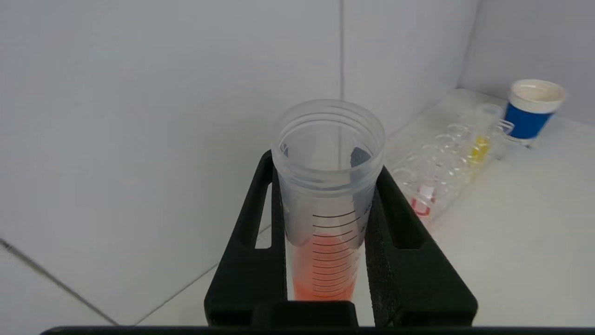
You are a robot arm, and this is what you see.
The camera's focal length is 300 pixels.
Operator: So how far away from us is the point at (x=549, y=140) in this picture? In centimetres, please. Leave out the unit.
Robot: 56.2
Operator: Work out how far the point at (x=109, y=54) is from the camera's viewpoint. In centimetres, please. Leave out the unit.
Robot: 23.7
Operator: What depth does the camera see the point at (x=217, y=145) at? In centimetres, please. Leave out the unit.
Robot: 34.8
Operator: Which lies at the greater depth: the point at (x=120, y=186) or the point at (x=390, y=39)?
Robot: point at (x=390, y=39)
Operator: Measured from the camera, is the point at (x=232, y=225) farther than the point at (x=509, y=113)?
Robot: no
